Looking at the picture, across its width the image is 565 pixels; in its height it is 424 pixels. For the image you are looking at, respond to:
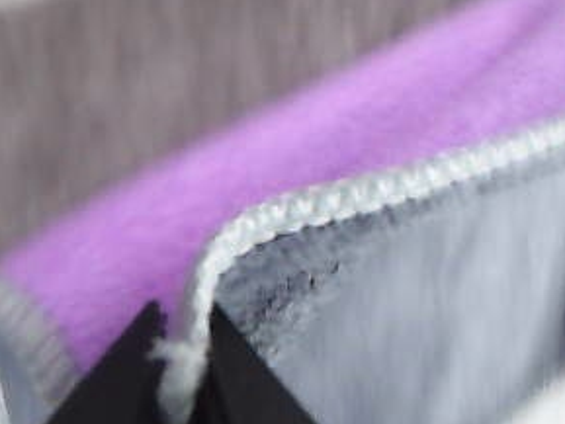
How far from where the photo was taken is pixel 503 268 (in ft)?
0.92

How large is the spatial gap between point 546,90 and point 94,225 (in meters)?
0.13

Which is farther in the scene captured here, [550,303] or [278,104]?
[550,303]

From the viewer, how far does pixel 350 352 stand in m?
0.22

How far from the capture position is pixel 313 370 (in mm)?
211

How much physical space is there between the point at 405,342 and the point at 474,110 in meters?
0.07

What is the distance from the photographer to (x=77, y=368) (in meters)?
0.12

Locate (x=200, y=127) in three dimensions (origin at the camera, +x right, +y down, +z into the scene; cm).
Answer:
(-1.5, -1.6, 16.8)

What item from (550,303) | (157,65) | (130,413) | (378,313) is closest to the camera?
(130,413)

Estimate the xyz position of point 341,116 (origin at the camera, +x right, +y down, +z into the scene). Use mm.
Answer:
(13, -21, 195)

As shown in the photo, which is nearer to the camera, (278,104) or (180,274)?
(180,274)

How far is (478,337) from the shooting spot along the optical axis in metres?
0.28

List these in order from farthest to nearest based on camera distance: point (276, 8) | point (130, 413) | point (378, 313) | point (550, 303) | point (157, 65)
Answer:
point (550, 303) > point (378, 313) > point (276, 8) > point (157, 65) > point (130, 413)

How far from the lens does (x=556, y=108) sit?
230 millimetres

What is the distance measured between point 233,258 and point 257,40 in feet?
0.18

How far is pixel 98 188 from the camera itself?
0.497ft

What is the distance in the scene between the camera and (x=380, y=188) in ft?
0.60

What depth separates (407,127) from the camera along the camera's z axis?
0.20 metres

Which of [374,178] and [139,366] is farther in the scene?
[374,178]

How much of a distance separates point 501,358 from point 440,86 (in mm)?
113

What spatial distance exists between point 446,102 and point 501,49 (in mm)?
31

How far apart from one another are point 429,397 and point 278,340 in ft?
0.27

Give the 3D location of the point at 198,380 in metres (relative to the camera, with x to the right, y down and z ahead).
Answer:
(-0.010, 0.019, 0.103)
